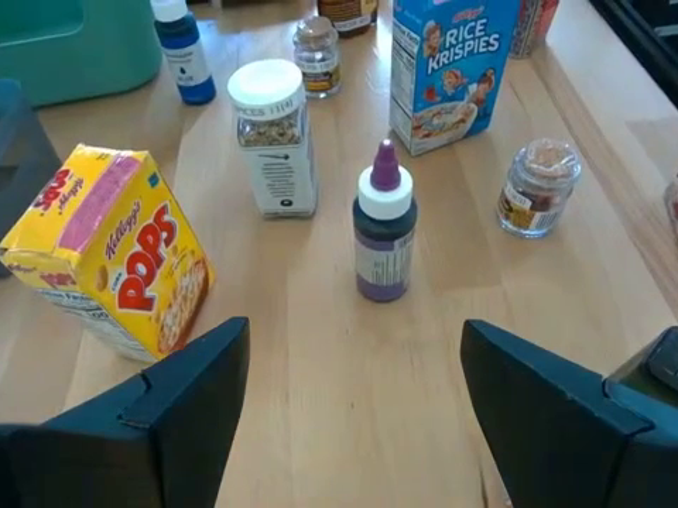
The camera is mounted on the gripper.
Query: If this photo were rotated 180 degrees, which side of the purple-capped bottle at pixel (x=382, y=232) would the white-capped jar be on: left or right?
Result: right
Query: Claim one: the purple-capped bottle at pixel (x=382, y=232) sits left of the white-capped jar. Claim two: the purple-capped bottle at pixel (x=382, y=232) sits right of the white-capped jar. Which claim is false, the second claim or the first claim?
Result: the first claim
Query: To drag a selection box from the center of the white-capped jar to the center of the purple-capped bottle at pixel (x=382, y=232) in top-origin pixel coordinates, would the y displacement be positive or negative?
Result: positive
